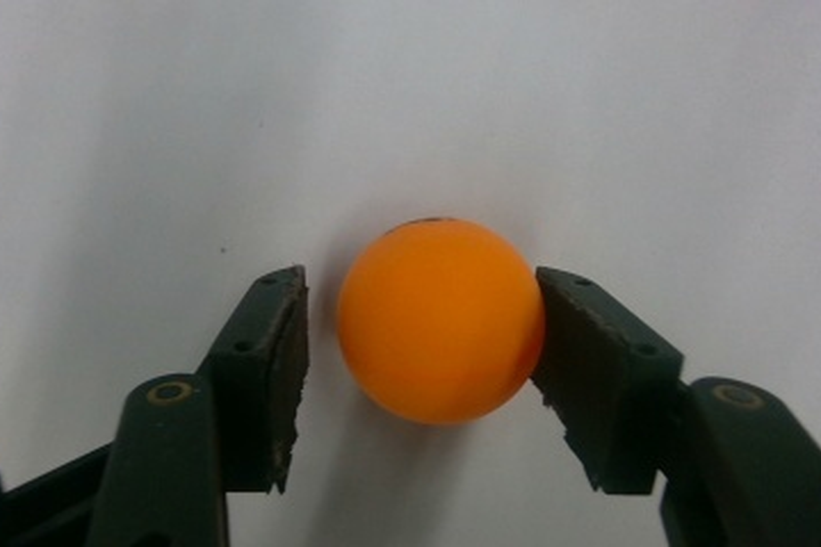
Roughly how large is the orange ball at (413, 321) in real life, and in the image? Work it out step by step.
Real size ~ 3.5 cm
Edges: (338, 321), (543, 321)
Apparent size = 543 - 338 = 205 px
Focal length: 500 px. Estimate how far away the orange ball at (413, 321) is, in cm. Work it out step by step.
Distance = focal length * real size / apparent size = 500 * 3.5 / 205 = 8.5 cm
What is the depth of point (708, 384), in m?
0.07
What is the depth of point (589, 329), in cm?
7.7
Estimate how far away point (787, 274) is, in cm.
12.4
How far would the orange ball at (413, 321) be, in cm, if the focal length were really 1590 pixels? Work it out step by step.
Distance = focal length * real size / apparent size = 1590 * 3.5 / 205 = 27.1 cm
